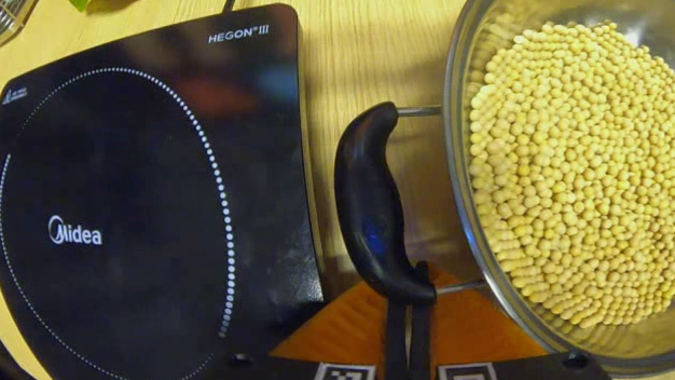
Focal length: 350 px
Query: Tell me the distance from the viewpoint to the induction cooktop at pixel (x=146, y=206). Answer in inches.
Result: Roughly 5.2 in
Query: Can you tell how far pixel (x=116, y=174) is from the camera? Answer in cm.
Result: Roughly 13.5 cm
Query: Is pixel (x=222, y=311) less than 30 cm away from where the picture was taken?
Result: Yes
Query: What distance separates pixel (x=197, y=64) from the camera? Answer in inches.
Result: Roughly 5.5 in
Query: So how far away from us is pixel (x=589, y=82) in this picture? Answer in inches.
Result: Roughly 5.8 in
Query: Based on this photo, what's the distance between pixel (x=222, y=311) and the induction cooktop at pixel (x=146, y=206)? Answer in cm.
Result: Roughly 5.7 cm
